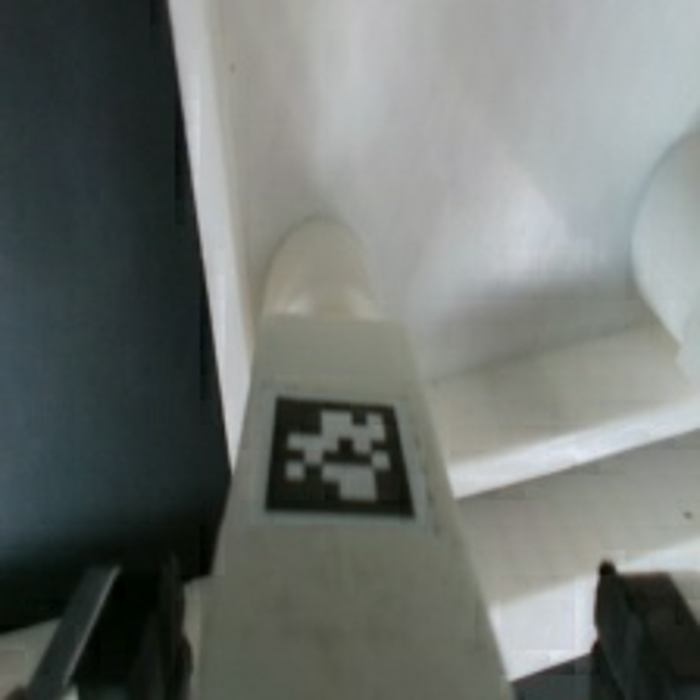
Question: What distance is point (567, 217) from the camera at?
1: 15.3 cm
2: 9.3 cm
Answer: 1: 15.3 cm

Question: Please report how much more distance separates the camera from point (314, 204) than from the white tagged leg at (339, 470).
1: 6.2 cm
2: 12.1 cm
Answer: 1: 6.2 cm

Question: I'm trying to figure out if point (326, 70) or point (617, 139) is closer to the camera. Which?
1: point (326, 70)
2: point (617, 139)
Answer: 1: point (326, 70)

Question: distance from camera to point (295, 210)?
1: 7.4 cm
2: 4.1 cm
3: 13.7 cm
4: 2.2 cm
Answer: 3: 13.7 cm

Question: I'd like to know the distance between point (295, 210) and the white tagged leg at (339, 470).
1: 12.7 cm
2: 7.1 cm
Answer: 2: 7.1 cm

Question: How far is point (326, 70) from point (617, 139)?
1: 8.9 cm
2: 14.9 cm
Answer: 1: 8.9 cm

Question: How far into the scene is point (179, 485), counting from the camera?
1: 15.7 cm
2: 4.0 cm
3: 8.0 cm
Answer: 1: 15.7 cm

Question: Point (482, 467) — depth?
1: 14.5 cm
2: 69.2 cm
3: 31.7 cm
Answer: 1: 14.5 cm

